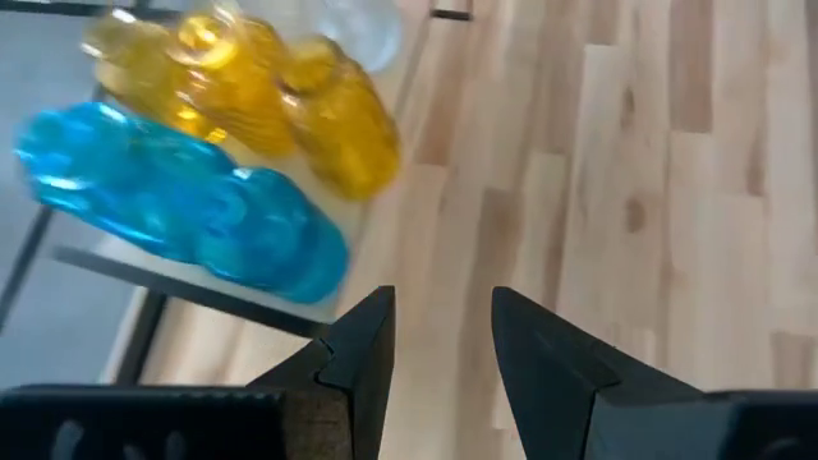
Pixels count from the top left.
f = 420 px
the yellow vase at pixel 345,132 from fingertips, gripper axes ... 0.049 m to the left, then 0.028 m up, then 0.152 m forward
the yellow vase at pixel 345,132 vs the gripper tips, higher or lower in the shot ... higher
